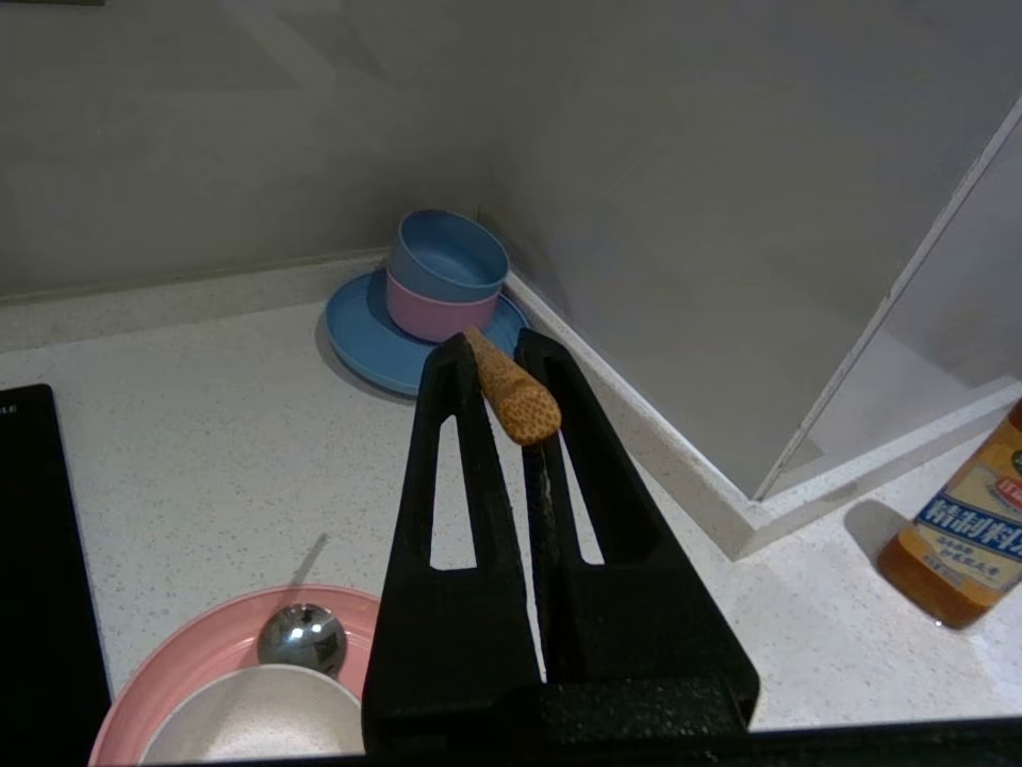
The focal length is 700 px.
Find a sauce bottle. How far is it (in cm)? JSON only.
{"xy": [999, 512], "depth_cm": 45.1}
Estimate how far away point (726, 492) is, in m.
0.516
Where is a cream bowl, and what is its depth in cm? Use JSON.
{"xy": [253, 723], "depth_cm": 36.7}
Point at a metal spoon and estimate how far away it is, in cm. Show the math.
Position in the image: (303, 640)
Endpoints: (263, 629), (346, 645)
Size in the image = sqrt((346 - 263)^2 + (645 - 629)^2) = 85 px
True size ≈ 4.9 cm
Distance = focal length * true size / size in the image = 700 * 4.9 / 85 = 40.4 cm
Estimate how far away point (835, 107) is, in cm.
38.9
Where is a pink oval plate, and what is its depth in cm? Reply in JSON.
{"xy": [199, 651], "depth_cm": 39.5}
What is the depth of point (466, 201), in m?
0.751
